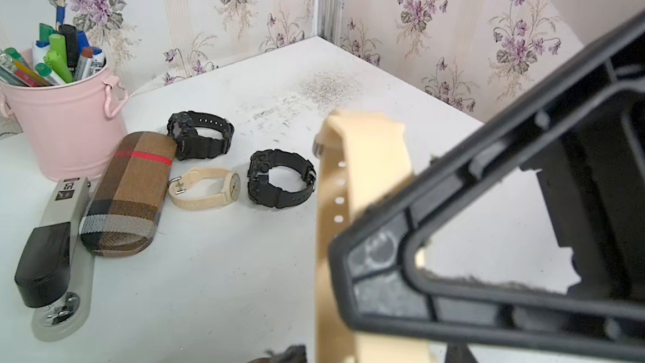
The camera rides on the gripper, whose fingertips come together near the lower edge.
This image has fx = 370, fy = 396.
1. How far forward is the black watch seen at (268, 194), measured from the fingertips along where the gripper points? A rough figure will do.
29 cm
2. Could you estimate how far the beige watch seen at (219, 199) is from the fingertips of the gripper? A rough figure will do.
36 cm
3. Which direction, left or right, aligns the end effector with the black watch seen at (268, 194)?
left
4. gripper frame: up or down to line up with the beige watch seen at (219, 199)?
down
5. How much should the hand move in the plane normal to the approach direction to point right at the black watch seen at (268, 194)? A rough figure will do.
left by 12 cm, then down by 14 cm
